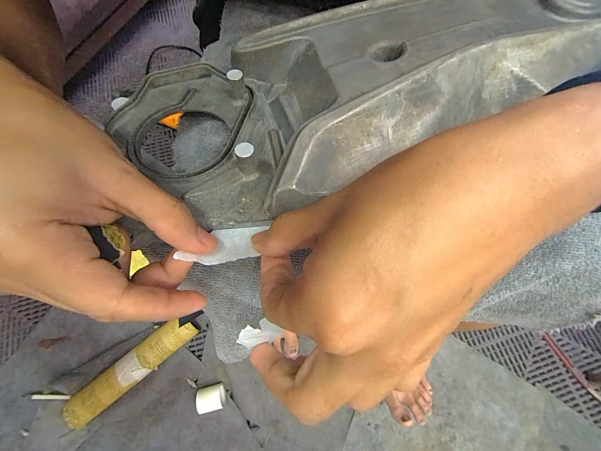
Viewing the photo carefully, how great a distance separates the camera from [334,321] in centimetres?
8.0

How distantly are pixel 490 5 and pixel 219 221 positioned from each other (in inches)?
9.01

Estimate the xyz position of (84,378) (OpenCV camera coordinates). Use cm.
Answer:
(-47.2, 33.6, 55.8)

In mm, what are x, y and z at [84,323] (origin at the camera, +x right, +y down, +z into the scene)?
(-529, 240, 623)

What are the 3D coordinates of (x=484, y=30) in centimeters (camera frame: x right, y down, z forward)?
(11.4, -12.1, 15.8)

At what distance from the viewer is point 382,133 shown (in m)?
0.152

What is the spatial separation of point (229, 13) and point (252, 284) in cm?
29.6

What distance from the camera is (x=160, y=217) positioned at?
0.424ft

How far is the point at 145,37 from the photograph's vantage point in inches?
36.12

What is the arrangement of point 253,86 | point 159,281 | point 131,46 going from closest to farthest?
point 159,281 → point 253,86 → point 131,46

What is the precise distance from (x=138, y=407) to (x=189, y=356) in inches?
5.07

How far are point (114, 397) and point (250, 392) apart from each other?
0.912 ft

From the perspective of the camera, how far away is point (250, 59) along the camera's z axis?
20.2 cm

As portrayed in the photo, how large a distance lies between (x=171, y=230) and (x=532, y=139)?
0.491ft

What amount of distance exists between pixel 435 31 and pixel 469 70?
4.0 centimetres

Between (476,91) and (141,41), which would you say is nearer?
(476,91)

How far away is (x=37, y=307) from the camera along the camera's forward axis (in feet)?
2.095

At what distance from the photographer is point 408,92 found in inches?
5.83

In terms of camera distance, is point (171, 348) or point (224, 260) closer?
point (224, 260)

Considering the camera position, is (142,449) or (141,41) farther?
(141,41)

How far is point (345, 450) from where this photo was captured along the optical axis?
1.783 ft

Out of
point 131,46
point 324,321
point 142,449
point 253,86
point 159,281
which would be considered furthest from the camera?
point 131,46

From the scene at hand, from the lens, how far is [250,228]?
0.162m
